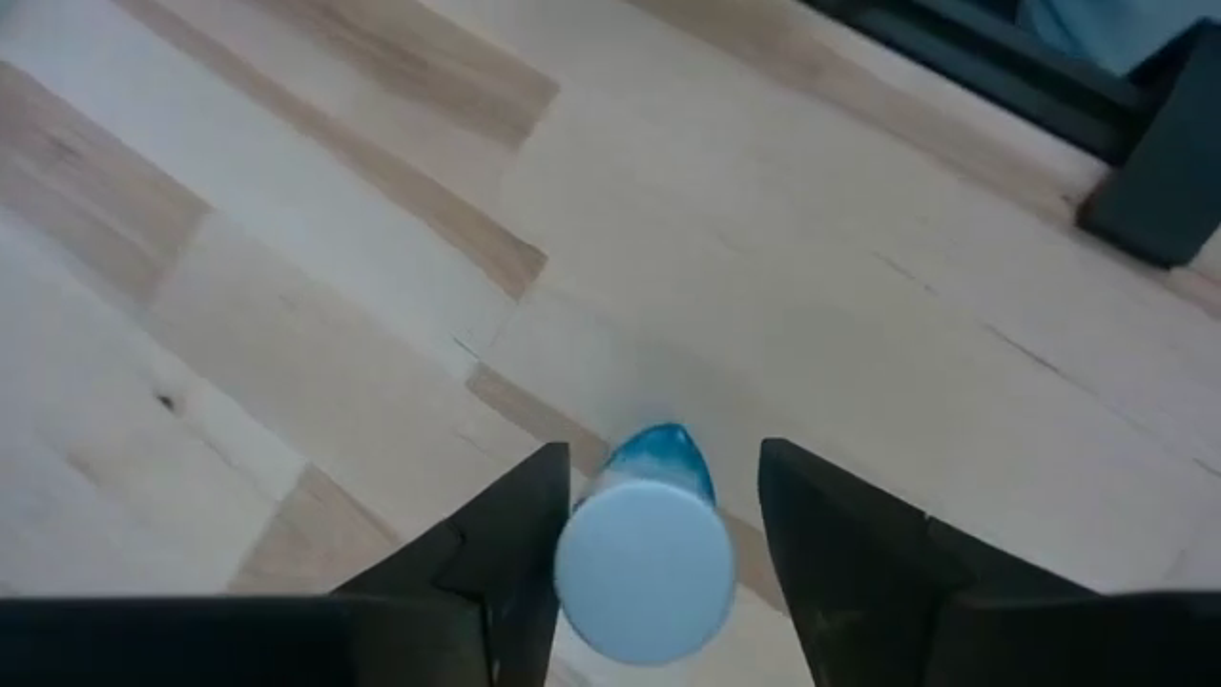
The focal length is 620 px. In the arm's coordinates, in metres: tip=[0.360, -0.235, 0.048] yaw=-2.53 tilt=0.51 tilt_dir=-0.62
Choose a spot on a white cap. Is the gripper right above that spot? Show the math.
White cap: pixel (645, 550)
Where the gripper would land: (671, 457)
Offset right in the image ≈ 0.000 m
Offset up in the image ≈ -0.010 m
Image right, in the arm's axes = (cos(yaw), sin(yaw)) = (cos(-2.53), sin(-2.53)) = (-0.819, -0.574)
Image up, in the arm's axes = (-sin(yaw), cos(yaw)) = (0.574, -0.819)
Move = offset right * image right + offset up * image up = 0.000 * (-0.819, -0.574) + (-0.010) * (0.574, -0.819) = (-0.006, 0.008) m
New position = tip + move = (0.360, -0.235) + (-0.006, 0.008) = (0.354, -0.227) m
Distance to move = sqrt((-0.006)^2 + 0.008^2) = 0.010 m
Lined up (within 0.02 m)? 0.010 < 0.02, so yes
